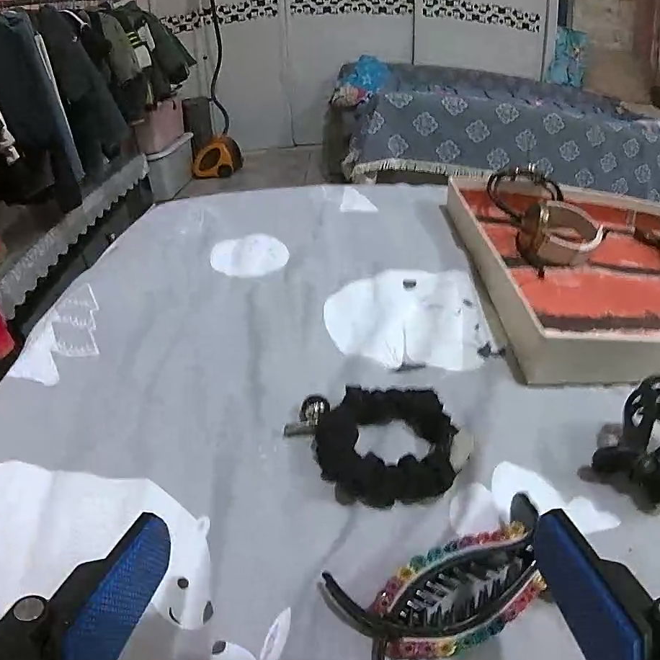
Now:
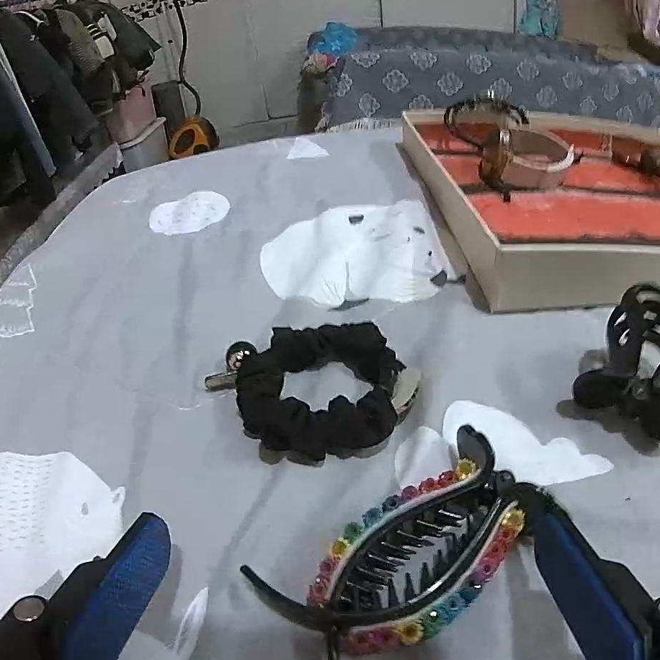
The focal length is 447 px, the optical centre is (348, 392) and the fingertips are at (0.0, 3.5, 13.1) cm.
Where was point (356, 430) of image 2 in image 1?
[421, 484]
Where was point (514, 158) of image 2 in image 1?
[551, 237]
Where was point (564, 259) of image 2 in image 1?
[594, 345]
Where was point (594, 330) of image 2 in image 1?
[612, 406]
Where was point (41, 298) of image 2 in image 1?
[103, 321]
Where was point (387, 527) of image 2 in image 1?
[446, 564]
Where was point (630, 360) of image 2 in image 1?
[642, 438]
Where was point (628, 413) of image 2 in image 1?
[636, 479]
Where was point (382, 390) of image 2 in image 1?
[442, 450]
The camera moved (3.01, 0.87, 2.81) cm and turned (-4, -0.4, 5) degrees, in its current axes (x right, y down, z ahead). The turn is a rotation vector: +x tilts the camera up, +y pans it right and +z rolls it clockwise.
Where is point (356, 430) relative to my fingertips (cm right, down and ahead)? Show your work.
Match in image 1: (421, 484)
Lens distortion: small
With the camera's turn undone = (421, 484) rotated by (4, 0.4, -5) degrees = (430, 445)
Disparity in x = 430 - 356 = 74 px
Pixels from centre = 430 - 348 = 82 px
Depth = (focal length * move right - pixels from centre * move ahead) / disparity = (447 * 3.01 - 82 * 2.81) / 74 = (1345.47 - 230.42) / 74 = 1115.05 / 74 = 15.1 cm
Right of the camera = (x - centre x) * depth / focal length = (356 - 348) * 15.1 / 447 = 0.3 cm
Down from the camera = (y - centre y) * depth / focal length = (430 - 392) * 15.1 / 447 = 1.3 cm
Offset = (right, down, depth) - fingertips = (0.3, 1.3, 15.1) - (0.0, 3.5, 13.1) = (0.3, -2.2, 2.0) cm
Would closing now pinch that exact spot? no
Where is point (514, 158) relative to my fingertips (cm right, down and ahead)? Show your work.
Match in image 1: (551, 237)
Lens distortion: large, but it mostly cancels out here
With the camera's turn undone = (551, 237) rotated by (4, 0.4, -5) degrees = (545, 183)
Disparity in x = 545 - 514 = 31 px
Pixels from centre = 545 - 348 = 197 px
Depth = (focal length * move right - pixels from centre * move ahead) / disparity = (447 * 3.01 - 197 * 2.81) / 31 = (1345.47 - 553.57) / 31 = 791.9 / 31 = 25.5 cm
Right of the camera: about 11.1 cm
Down from the camera: about -15.7 cm
Offset = (right, down, depth) - fingertips = (11.1, -15.7, 25.5) - (0.0, 3.5, 13.1) = (11.1, -19.2, 12.4) cm
Would closing now pinch that exact spot? no
